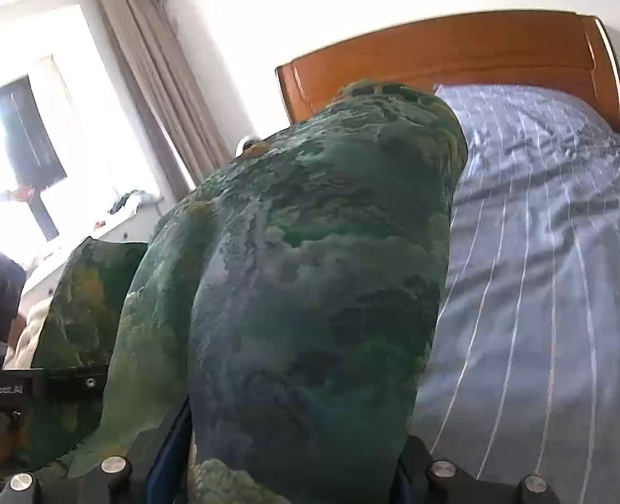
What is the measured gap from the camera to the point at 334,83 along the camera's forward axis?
163.0 cm

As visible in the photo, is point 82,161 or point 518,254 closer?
point 518,254

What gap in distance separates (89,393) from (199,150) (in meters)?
2.299

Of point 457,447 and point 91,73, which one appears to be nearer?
point 457,447

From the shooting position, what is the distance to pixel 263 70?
1898mm

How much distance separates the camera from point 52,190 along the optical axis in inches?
80.13

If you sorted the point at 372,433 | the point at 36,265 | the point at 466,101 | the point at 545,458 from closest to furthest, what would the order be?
the point at 372,433 < the point at 545,458 < the point at 466,101 < the point at 36,265

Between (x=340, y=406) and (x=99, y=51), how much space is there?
2.542 meters

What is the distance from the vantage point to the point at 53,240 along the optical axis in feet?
6.720

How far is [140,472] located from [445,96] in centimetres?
151.4

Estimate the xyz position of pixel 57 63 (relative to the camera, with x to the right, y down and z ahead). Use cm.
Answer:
(-185.4, -160.2, 173.9)

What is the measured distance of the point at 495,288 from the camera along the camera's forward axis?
37.7 cm

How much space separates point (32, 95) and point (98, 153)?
2.696 ft

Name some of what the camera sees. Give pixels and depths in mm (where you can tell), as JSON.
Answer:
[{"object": "curtain", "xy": [155, 72], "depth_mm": 1896}, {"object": "bed", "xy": [584, 315]}, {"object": "bright window", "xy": [13, 153]}]

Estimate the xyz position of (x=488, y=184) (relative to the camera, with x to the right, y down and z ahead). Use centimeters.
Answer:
(43.2, -18.0, 71.9)

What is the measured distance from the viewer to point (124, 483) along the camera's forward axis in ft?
0.203

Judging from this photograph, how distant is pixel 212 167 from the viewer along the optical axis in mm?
2294

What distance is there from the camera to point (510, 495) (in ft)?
0.204
